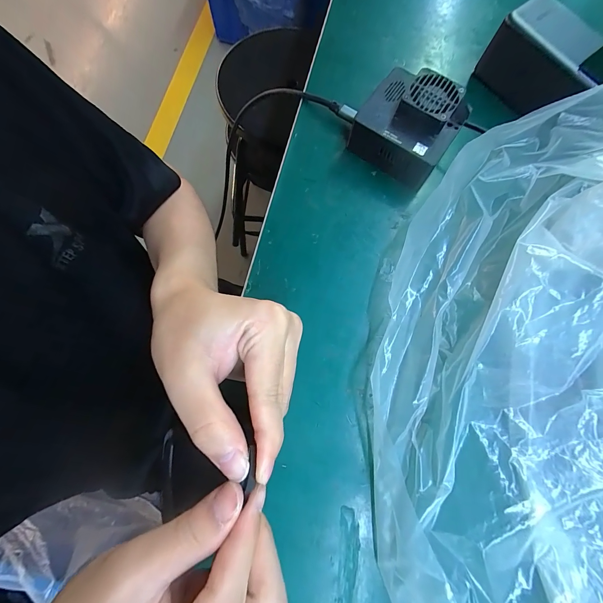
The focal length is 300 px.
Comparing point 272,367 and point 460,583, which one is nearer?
point 272,367

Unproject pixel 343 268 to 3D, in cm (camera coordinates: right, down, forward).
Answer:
(3.5, -2.7, 24.3)

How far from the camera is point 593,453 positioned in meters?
0.179

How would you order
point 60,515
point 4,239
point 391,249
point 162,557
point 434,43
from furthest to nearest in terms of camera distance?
point 60,515, point 434,43, point 391,249, point 4,239, point 162,557

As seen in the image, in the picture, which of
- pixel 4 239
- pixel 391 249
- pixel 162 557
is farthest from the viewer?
pixel 391 249

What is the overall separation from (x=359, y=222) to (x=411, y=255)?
0.052 metres

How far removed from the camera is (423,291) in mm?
226

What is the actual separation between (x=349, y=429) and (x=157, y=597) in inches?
5.24

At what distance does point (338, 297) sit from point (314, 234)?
5.7 cm

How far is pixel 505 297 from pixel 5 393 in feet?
1.064

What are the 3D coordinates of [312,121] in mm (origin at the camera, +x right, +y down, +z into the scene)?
(10, -166, 273)

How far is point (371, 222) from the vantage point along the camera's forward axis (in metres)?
0.251

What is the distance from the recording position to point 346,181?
0.867 ft

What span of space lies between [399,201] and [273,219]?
11.0cm

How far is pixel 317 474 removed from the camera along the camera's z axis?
0.660 feet

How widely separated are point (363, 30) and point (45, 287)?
363 mm

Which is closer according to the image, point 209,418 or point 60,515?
point 209,418

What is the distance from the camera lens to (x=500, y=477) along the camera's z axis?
0.602ft

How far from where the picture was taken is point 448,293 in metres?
0.211

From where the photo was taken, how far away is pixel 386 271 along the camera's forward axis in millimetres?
241

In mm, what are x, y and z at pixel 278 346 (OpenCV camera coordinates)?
(-11, 23, 149)

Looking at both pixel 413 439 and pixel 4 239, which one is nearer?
pixel 4 239

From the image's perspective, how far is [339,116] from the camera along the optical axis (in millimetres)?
268
